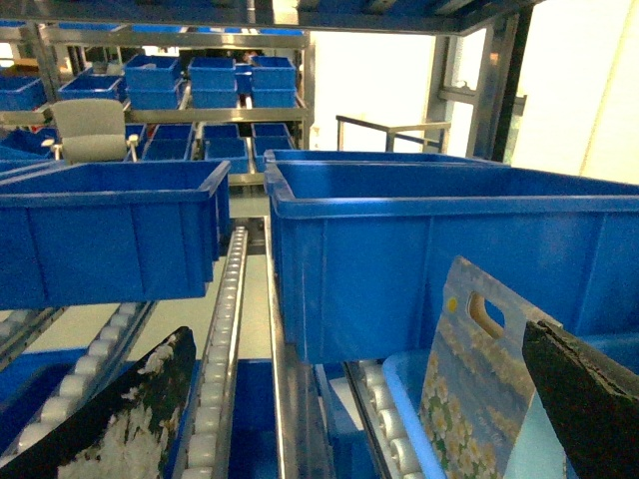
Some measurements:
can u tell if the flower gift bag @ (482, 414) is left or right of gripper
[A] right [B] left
[A]
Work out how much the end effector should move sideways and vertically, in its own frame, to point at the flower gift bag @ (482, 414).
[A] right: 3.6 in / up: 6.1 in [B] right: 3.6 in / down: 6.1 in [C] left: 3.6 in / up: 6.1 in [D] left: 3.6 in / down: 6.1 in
[B]
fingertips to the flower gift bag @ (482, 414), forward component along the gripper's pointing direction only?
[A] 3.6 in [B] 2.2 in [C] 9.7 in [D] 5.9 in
[A]
